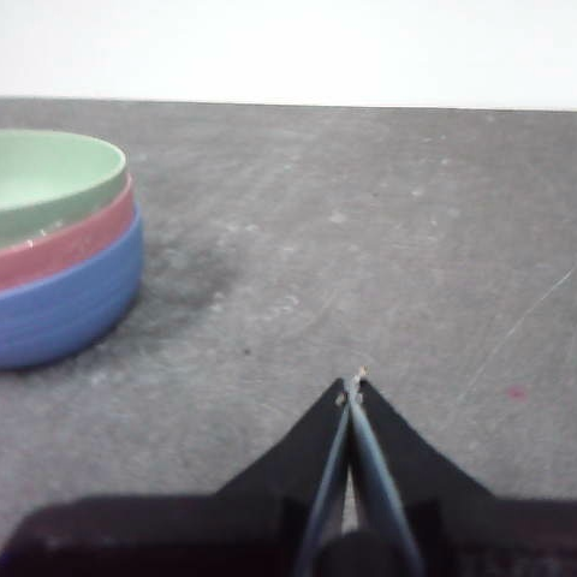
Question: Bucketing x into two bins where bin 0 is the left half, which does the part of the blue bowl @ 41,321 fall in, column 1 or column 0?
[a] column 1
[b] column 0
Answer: b

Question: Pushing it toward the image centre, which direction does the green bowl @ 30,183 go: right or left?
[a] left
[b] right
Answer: b

